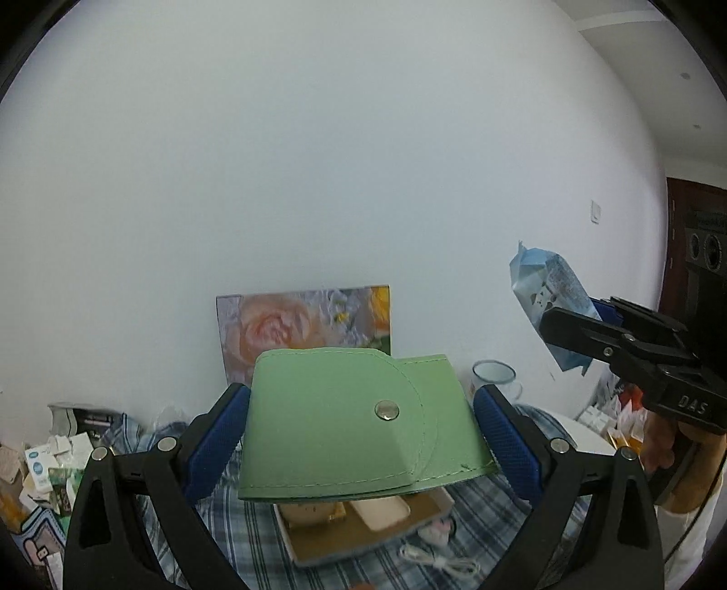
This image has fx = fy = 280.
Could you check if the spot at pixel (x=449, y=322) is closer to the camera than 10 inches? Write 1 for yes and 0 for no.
0
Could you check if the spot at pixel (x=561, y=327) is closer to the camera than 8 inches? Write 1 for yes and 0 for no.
1
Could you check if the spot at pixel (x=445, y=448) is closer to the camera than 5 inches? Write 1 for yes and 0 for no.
1
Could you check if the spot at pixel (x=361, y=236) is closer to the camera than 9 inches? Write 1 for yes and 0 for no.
0
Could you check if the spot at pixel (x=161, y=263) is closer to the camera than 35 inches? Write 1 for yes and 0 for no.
1
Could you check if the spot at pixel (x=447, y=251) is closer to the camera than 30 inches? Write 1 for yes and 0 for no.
1
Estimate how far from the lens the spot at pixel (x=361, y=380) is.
4.5 inches
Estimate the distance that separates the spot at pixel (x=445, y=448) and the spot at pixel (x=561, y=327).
3.1 inches
